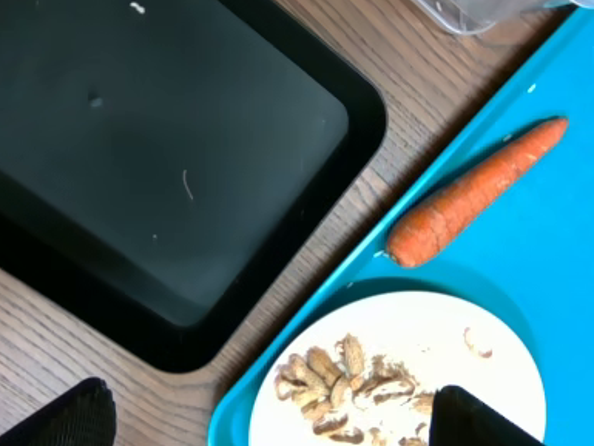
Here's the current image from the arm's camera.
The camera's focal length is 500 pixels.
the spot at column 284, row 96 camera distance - 28.2cm
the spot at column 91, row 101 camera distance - 27.0cm
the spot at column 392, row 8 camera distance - 28.4cm
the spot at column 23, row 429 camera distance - 6.9cm
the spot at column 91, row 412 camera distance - 8.3cm
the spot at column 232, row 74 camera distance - 27.7cm
